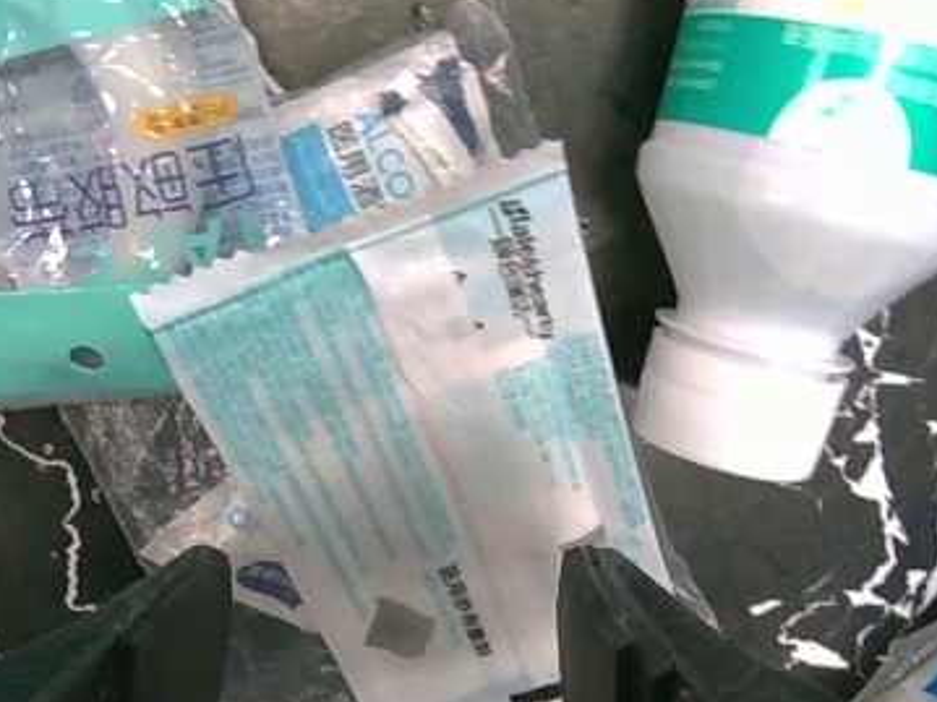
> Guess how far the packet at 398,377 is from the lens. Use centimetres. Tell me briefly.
The camera is separated from the packet at 398,377 by 14.6 cm.
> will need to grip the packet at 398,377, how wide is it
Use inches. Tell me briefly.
The packet at 398,377 has a width of 2.2 in.
